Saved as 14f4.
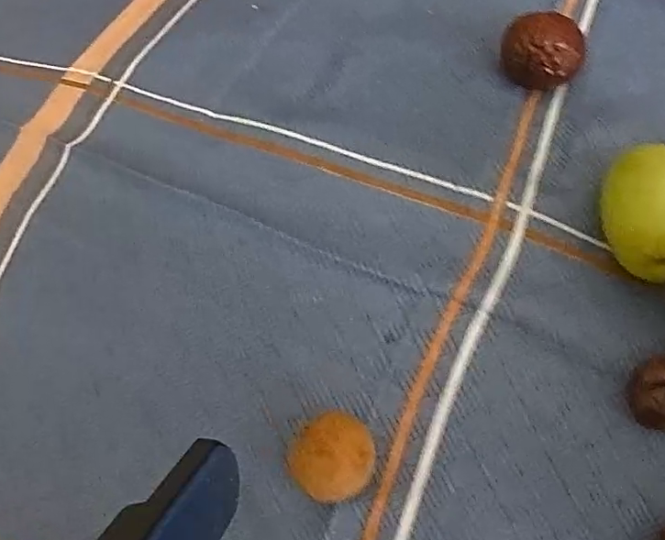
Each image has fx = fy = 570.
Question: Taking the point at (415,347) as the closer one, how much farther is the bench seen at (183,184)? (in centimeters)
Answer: 4.1 centimeters

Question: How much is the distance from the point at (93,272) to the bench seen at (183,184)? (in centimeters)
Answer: 5.0 centimeters

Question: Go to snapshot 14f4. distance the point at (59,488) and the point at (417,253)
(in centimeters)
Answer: 15.5 centimeters

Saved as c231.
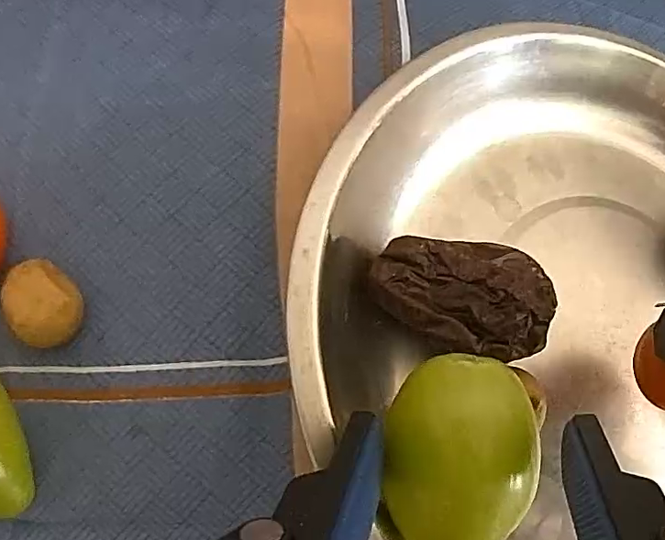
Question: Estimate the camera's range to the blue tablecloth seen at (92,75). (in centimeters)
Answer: 17.9 centimeters

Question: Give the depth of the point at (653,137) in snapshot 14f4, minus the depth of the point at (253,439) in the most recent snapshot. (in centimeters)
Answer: 4.1 centimeters

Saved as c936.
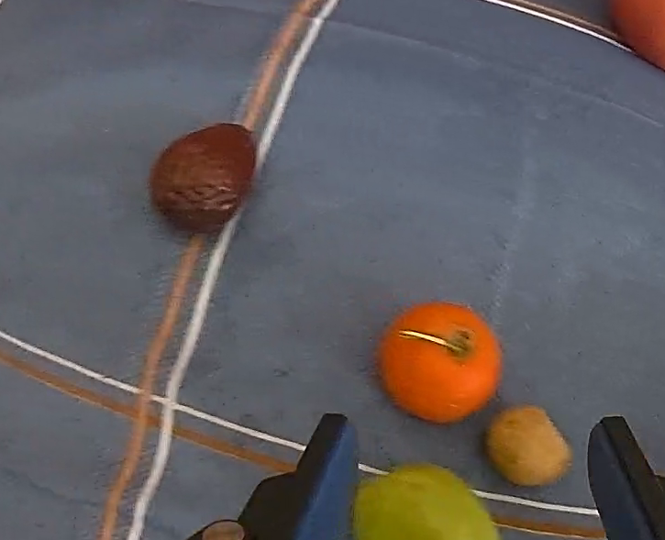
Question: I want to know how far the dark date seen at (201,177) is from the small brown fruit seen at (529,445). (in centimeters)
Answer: 13.0 centimeters

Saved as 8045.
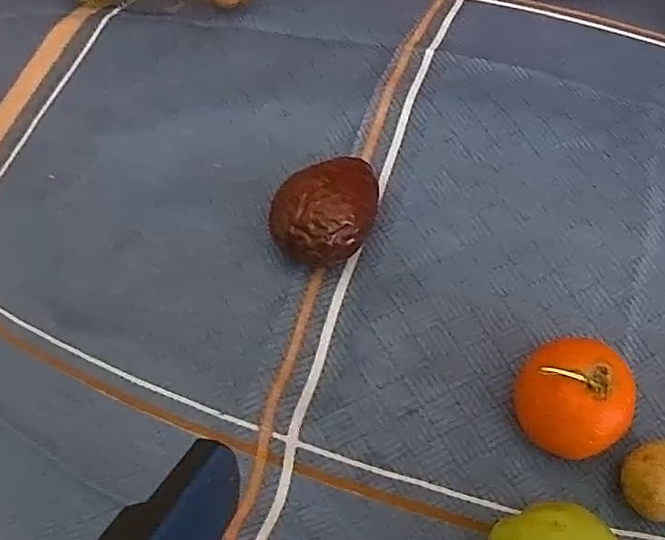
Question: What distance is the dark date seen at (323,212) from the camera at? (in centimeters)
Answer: 17.8 centimeters

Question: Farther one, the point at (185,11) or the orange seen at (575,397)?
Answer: the point at (185,11)

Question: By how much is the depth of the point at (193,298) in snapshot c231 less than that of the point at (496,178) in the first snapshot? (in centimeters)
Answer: 3.4 centimeters

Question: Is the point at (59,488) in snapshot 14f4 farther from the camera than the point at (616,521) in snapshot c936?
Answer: yes

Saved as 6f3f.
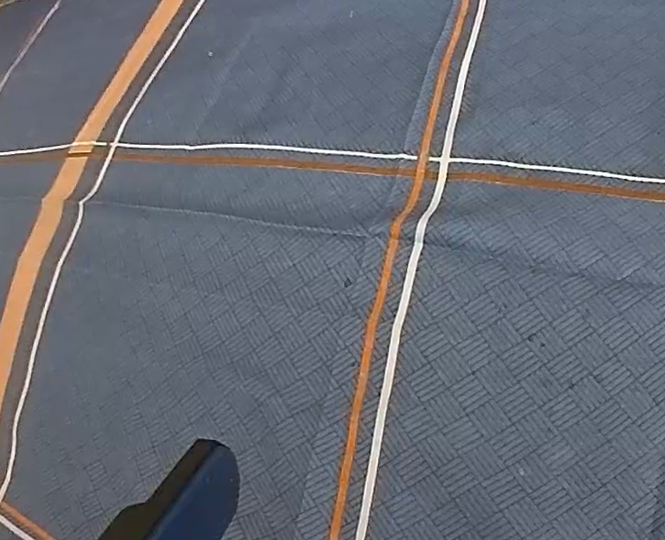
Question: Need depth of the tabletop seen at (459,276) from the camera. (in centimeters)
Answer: 19.7 centimeters

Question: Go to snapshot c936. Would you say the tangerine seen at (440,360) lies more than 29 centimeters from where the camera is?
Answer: no

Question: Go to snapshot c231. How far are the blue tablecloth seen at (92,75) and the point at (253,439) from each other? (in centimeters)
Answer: 13.3 centimeters

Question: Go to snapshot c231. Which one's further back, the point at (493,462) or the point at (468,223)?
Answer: the point at (468,223)

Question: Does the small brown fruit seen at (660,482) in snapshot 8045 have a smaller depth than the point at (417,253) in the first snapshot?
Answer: yes

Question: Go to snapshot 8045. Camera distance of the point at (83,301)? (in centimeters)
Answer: 20.7 centimeters

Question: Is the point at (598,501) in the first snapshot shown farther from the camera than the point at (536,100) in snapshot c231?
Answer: no

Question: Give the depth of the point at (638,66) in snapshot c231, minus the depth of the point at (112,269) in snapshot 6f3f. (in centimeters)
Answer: -8.0 centimeters

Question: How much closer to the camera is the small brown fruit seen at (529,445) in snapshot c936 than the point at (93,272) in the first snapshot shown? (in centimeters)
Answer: 6.1 centimeters

